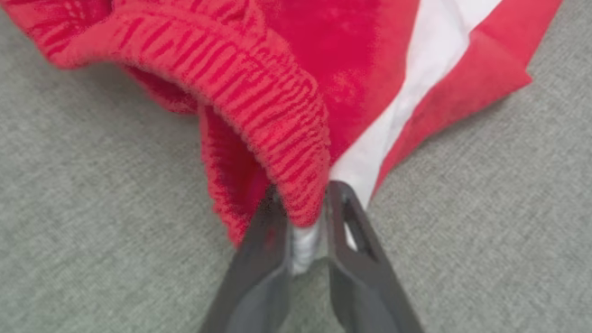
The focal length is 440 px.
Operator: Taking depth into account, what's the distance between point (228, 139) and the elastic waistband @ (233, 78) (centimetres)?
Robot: 1.8
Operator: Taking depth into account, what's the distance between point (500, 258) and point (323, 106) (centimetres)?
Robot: 6.7
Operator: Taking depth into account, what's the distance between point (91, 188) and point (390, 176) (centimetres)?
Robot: 8.1
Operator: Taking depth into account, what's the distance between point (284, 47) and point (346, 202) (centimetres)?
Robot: 3.7
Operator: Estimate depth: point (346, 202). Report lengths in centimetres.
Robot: 9.5
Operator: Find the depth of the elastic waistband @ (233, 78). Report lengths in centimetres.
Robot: 8.9
